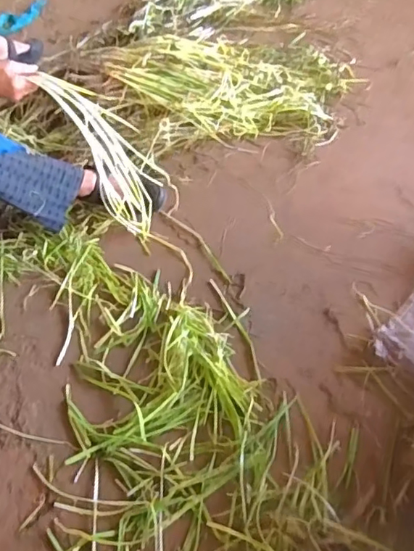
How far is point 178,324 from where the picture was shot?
1.062m

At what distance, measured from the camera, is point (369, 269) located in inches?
46.32

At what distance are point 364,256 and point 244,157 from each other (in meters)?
0.422

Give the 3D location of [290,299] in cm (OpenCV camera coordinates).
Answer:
(17.1, 5.0, 112.2)

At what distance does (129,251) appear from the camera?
121.3cm

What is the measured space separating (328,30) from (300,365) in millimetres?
1306

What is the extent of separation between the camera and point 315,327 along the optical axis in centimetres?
107.9

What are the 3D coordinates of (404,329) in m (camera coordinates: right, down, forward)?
(0.385, 0.106, 1.062)

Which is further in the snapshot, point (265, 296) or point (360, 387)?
point (265, 296)

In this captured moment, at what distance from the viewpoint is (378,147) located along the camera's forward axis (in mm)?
1440

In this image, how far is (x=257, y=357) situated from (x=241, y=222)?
36.5cm

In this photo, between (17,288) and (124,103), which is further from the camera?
(124,103)

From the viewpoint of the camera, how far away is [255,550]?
2.663 ft

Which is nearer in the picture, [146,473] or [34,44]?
[146,473]

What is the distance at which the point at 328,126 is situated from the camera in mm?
1481

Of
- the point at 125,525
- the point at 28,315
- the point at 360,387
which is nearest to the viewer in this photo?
the point at 125,525

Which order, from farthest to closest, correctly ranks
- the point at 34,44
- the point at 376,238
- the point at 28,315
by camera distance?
the point at 34,44 > the point at 376,238 > the point at 28,315

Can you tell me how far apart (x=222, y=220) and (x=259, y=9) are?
3.404ft

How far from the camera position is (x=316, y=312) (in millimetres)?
1100

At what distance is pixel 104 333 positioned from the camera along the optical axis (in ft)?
3.524

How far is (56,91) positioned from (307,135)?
67.8 centimetres

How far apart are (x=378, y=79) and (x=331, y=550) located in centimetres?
134.8

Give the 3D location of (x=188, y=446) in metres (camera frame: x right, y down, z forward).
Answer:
(-0.031, 0.291, 0.921)
